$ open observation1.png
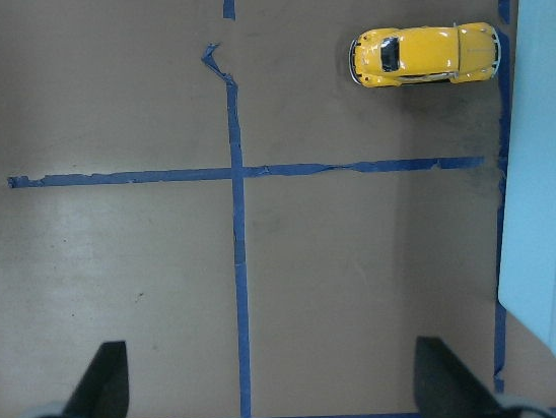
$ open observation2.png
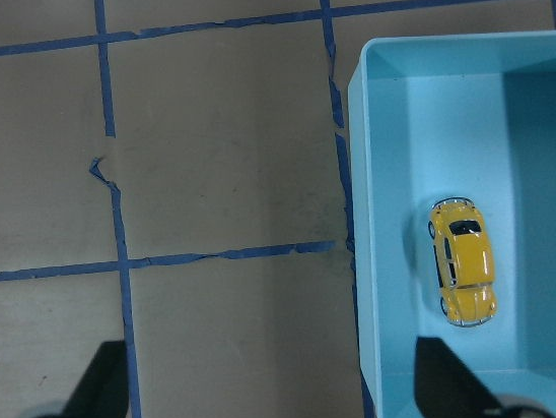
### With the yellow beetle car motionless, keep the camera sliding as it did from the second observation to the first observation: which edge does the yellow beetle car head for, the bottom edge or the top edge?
the top edge

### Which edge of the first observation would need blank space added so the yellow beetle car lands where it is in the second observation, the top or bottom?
top

